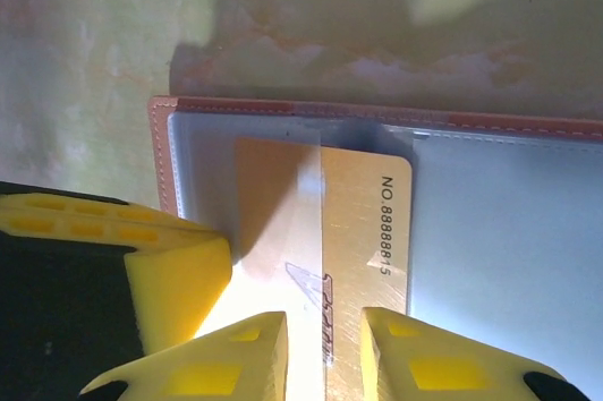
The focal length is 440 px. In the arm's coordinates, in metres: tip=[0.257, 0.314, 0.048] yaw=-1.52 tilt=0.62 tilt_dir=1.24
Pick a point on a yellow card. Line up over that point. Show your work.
Yellow card: pixel (364, 213)
Going straight down, the gripper lands at: (376, 282)
Error right in the image ≈ -0.003 m
Error up in the image ≈ 0.018 m
Image right, in the arm's axes = (cos(yaw), sin(yaw)) = (cos(-1.52), sin(-1.52)) = (0.051, -0.999)
Image up, in the arm's axes = (-sin(yaw), cos(yaw)) = (0.999, 0.051)
Move = error right · image right + error up · image up = -0.003 · (0.051, -0.999) + 0.018 · (0.999, 0.051) = (0.018, 0.004) m
New position = tip + move = (0.257, 0.314) + (0.018, 0.004) = (0.275, 0.318) m
Distance to move = √(0.018² + 0.004²) = 0.018 m
Already lined up (within 0.02 m)? 0.018 < 0.02, so yes
